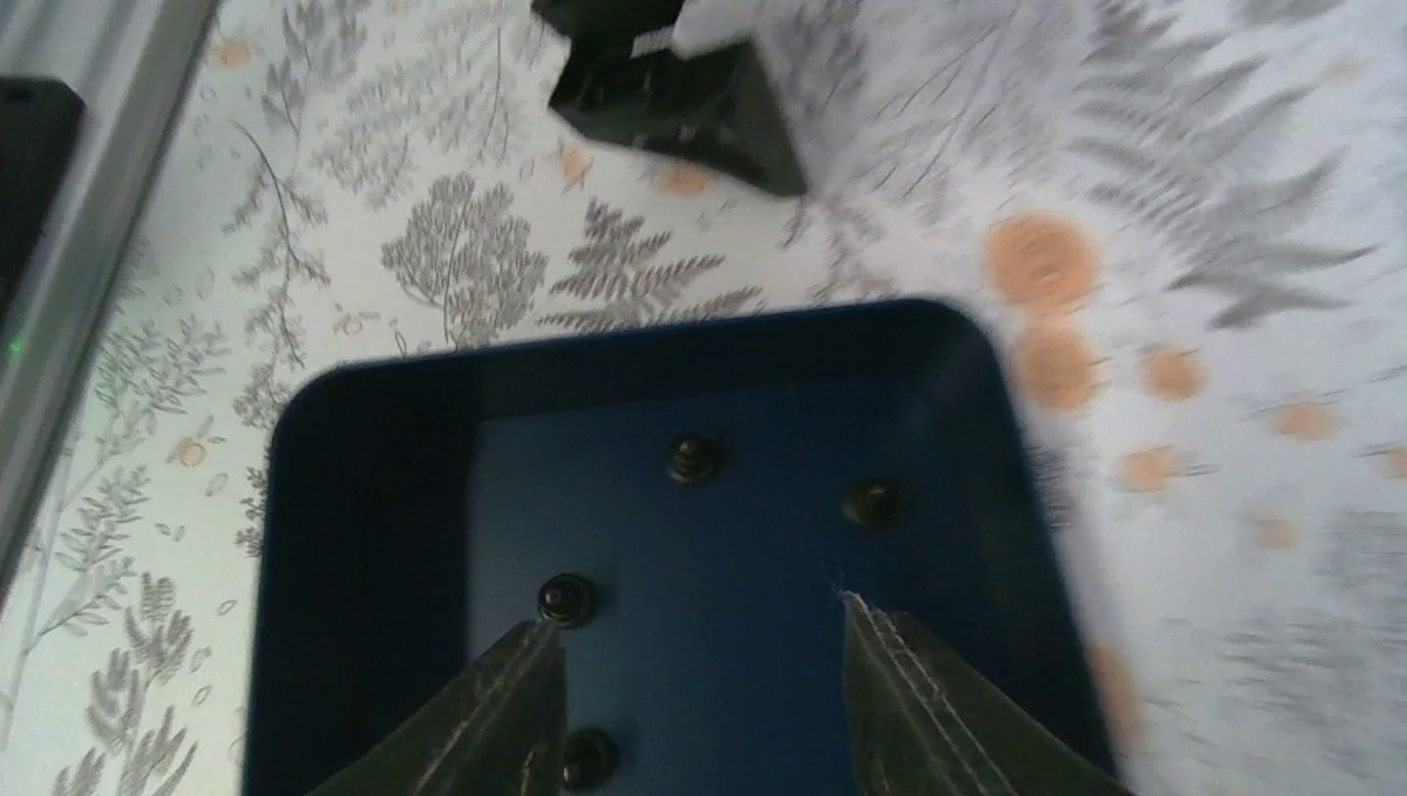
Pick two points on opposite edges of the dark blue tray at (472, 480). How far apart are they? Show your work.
Physical size: about 18.7 cm
Edges: (258, 607), (1046, 532)
Size in the image = sqrt((1046 - 258)^2 + (607 - 532)^2) = 792 px
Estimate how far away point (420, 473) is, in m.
0.227
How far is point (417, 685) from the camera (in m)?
0.206
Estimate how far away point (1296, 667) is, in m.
0.208
